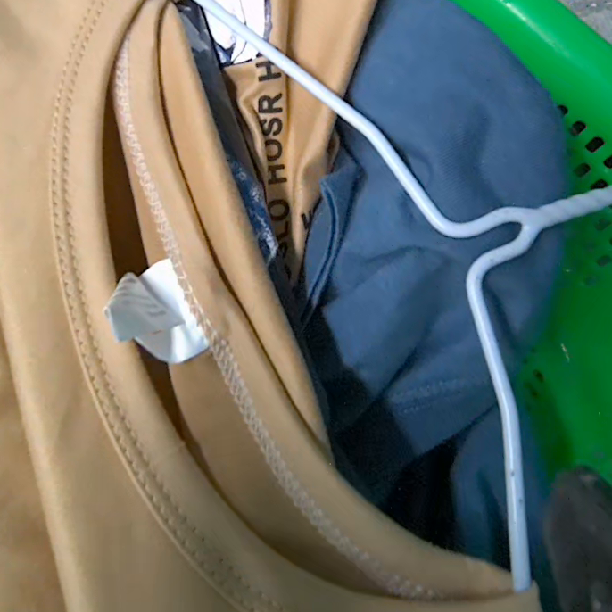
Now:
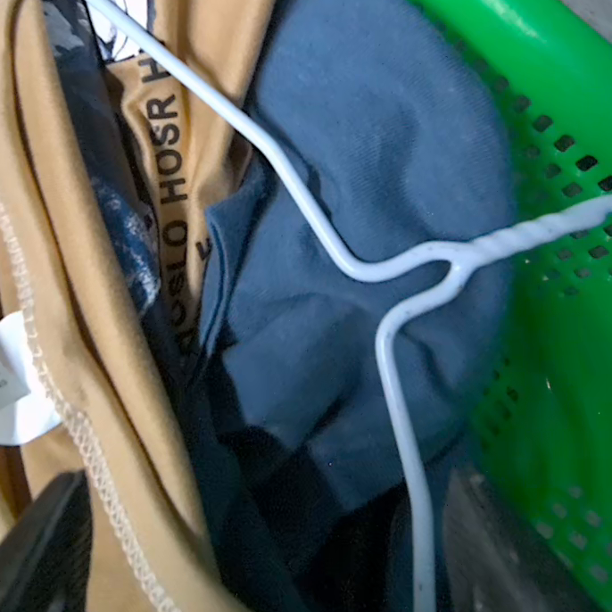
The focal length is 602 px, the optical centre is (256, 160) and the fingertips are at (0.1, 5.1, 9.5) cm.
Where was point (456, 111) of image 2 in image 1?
[522, 106]
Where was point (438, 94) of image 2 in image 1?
[508, 92]
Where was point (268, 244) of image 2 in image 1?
[369, 211]
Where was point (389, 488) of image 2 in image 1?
[450, 436]
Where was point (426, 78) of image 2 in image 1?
[498, 81]
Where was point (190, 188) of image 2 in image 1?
[291, 172]
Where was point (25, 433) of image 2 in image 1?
[180, 354]
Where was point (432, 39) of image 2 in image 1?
[500, 51]
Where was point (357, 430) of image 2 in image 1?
[430, 378]
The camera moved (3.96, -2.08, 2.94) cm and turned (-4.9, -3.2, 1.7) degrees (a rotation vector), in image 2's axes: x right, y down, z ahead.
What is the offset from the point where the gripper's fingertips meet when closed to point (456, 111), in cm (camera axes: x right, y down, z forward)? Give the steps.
Match in image 1: (522, 106)
Lens distortion: small
Corrected for the turn = (522, 106) rotated by (4.9, 3.2, -1.7) degrees = (564, 43)
Parallax in x = 564 − 456 = 108 px
Pixels from centre = 564 − 256 = 308 px
Depth = (focal length × move right − pixels from centre × move ahead) ÷ parallax = (602 × 3.96 − 308 × 2.94) ÷ 108 = (2383.92 − 905.52) ÷ 108 = 1478.4 ÷ 108 = 13.7 cm
Right of the camera = (x − centre x) × depth ÷ focal length = (456 − 256) × 13.7 ÷ 602 = 4.6 cm
Down from the camera = (y − centre y) × depth ÷ focal length = (111 − 160) × 13.7 ÷ 602 = -1.1 cm
From the fingertips = (right, down, depth) − fingertips = (4.6, -1.1, 13.7) − (0.1, 5.1, 9.5) = (4.5, -6.2, 4.2) cm
Is that point where the fingertips would close? no
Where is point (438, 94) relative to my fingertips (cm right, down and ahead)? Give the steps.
Match in image 1: (508, 92)
Lens distortion: small
Corrected for the turn = (508, 92) rotated by (4.9, 3.2, -1.7) degrees = (549, 28)
Parallax in x = 549 − 438 = 111 px
Pixels from centre = 549 − 256 = 293 px
Depth = (focal length × move right − pixels from centre × move ahead) ÷ parallax = (602 × 3.96 − 293 × 2.94) ÷ 111 = (2383.92 − 861.42) ÷ 111 = 1522.5 ÷ 111 = 13.7 cm
Right of the camera = (x − centre x) × depth ÷ focal length = (438 − 256) × 13.7 ÷ 602 = 4.1 cm
Down from the camera = (y − centre y) × depth ÷ focal length = (94 − 160) × 13.7 ÷ 602 = -1.5 cm
From the fingertips = (right, down, depth) − fingertips = (4.1, -1.5, 13.7) − (0.1, 5.1, 9.5) = (4.0, -6.6, 4.2) cm
Is that point where the fingertips would close? no
